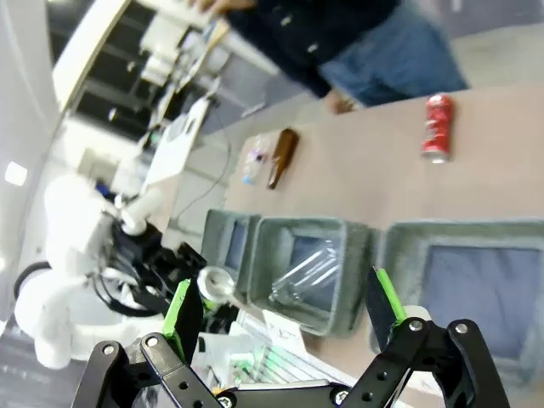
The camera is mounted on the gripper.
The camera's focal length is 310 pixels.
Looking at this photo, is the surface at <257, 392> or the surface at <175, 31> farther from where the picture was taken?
surface at <175, 31>
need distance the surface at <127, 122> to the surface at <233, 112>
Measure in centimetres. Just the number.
280.5
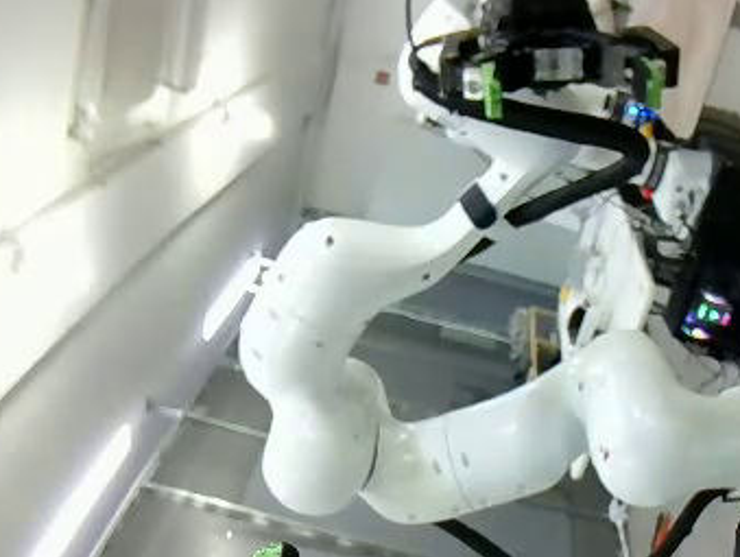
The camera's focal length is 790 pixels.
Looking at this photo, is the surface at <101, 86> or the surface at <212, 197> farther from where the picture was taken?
surface at <212, 197>
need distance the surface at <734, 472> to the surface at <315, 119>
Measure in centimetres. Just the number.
527.4
